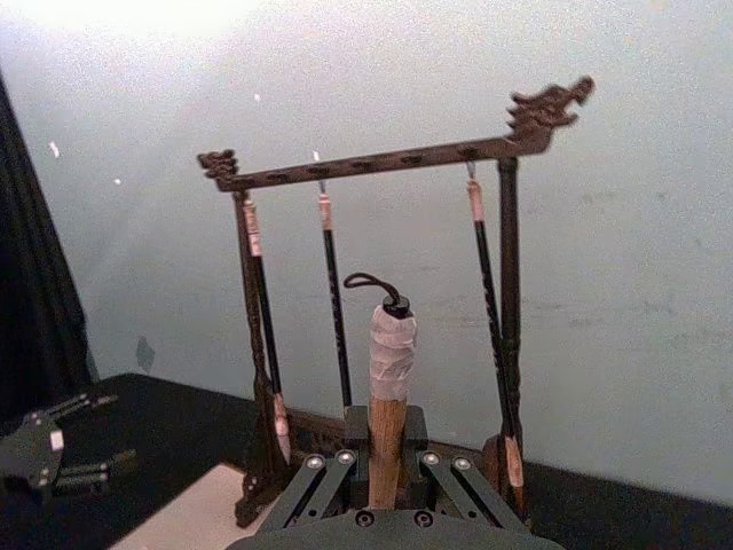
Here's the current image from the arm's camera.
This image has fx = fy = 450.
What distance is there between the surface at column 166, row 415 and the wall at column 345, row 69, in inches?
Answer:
Around 23in.
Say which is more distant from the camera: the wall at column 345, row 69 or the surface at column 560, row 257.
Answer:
Probably the wall at column 345, row 69.
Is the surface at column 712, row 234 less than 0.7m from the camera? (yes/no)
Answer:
Yes
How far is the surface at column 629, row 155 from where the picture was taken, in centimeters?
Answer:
Its depth is about 39cm.
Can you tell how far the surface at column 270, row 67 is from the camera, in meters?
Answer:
Approximately 0.56m.
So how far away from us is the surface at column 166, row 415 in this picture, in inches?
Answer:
28in.
